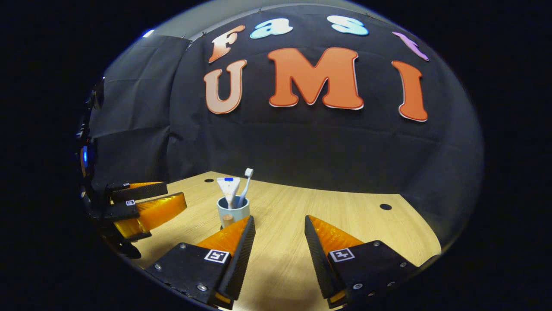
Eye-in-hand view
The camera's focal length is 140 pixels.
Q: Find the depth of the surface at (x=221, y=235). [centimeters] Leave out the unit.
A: 10.5
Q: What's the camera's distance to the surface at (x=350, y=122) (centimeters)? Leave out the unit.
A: 43.6
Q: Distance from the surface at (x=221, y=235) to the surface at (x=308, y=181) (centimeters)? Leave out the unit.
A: 53.3
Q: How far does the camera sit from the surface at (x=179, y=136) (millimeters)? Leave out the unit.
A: 715
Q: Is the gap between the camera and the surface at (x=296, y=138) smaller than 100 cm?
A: yes
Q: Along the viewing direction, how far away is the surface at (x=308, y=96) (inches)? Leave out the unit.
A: 18.0
